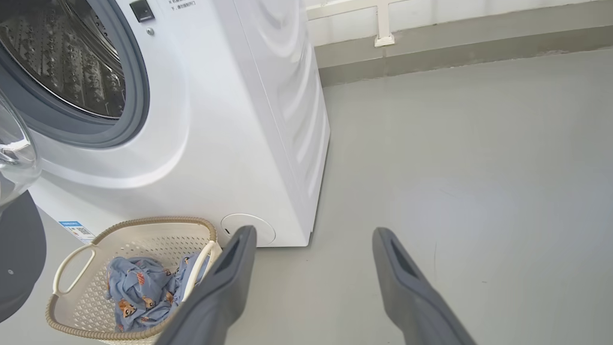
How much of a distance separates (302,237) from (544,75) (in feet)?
2.84

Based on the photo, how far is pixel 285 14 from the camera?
0.54 m

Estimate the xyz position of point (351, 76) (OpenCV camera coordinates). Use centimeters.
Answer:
(17.0, -35.9, 113.4)

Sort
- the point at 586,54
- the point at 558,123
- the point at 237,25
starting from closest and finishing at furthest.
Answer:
1. the point at 237,25
2. the point at 558,123
3. the point at 586,54

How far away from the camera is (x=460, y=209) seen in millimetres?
587

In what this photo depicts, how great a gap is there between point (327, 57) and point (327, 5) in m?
0.18

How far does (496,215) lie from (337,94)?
27.45 inches

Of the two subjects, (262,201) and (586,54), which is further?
(586,54)

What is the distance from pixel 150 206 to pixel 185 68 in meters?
0.31

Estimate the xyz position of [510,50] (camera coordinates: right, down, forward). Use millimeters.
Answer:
(669, -400, 976)

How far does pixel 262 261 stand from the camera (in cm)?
61.5

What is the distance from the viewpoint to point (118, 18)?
14.30 inches

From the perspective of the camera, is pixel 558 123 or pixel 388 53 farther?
pixel 388 53

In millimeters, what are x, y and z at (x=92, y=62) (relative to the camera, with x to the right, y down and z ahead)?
(-429, -222, 597)

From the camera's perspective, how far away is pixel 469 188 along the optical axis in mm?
620

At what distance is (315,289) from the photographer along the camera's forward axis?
1.759 ft

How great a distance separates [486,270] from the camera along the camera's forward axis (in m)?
0.48

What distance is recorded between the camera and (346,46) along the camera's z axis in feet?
4.04

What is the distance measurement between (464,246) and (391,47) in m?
0.85

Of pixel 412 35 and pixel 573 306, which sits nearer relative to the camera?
pixel 573 306

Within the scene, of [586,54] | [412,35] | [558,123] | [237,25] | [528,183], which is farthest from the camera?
[412,35]

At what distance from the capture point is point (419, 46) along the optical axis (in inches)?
42.39

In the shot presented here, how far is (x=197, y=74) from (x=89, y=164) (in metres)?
0.33
